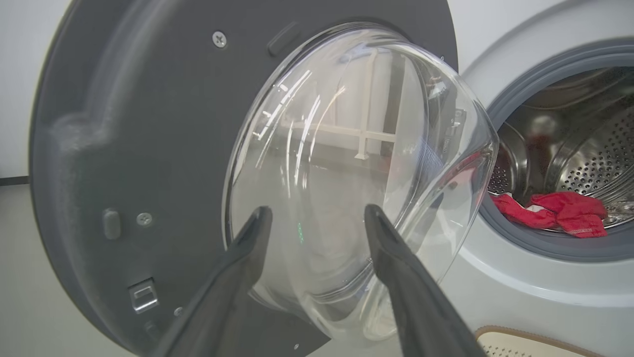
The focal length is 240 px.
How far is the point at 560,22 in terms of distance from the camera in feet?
0.988

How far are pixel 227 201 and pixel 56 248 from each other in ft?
0.241

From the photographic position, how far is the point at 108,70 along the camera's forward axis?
0.300ft

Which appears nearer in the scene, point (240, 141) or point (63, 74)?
point (63, 74)

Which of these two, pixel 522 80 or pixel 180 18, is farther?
pixel 522 80

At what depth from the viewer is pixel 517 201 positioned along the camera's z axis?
0.475 m

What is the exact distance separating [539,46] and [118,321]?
1.759 feet

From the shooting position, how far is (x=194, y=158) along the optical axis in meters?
0.119

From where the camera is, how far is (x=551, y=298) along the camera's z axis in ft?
1.431

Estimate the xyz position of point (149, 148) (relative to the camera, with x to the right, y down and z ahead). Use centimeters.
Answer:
(-7.4, -1.9, 10.5)

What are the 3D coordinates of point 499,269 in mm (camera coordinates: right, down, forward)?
(363, 155, 475)

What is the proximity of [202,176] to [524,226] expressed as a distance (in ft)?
1.848

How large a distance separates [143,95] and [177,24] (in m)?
0.033

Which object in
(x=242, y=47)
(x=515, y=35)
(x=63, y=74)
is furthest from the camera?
(x=515, y=35)

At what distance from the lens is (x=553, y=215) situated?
0.451m

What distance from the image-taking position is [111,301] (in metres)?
0.112

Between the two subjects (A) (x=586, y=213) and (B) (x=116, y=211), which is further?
(A) (x=586, y=213)

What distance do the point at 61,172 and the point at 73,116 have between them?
22 mm

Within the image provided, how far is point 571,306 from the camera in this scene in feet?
1.390

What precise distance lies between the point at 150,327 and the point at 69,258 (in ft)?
0.187

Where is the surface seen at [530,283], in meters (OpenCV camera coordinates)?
(0.407, 0.175, 0.450)

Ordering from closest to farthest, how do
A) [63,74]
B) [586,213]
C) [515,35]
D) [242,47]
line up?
[63,74] < [242,47] < [515,35] < [586,213]

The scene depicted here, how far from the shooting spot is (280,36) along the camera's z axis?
12.9 centimetres
